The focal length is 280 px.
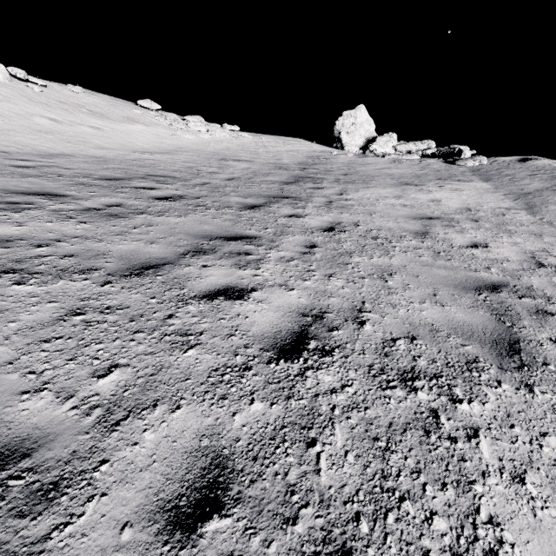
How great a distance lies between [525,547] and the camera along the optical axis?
1357 mm

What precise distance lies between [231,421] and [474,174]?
54.6 feet

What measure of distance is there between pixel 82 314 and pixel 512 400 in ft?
12.1

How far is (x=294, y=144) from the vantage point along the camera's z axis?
20.8m

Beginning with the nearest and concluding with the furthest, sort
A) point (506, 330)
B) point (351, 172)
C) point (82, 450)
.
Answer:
point (82, 450), point (506, 330), point (351, 172)

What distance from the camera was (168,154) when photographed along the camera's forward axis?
13188 mm

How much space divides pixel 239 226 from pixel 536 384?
478 centimetres

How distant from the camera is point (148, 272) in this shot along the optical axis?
11.0ft

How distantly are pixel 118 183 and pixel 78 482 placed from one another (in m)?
7.73

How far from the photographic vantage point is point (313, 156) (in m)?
17.4

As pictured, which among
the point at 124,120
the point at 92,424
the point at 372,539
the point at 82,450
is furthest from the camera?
the point at 124,120

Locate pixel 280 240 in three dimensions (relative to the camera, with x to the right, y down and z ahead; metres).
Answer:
(0.04, -0.69, 5.09)

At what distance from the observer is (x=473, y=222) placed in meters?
7.70

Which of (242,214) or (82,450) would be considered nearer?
(82,450)

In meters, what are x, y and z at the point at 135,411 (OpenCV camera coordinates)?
(-0.90, 0.84, 1.75)

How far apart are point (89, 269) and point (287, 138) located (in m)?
22.8

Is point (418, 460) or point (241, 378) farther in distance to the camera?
point (241, 378)

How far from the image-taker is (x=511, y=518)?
4.80ft

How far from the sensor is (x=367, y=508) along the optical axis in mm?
1429

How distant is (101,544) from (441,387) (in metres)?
2.35

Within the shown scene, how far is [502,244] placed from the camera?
6.29 meters

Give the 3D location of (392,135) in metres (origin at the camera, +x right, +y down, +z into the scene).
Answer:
(8.01, -10.02, 19.48)

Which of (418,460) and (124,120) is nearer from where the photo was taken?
(418,460)
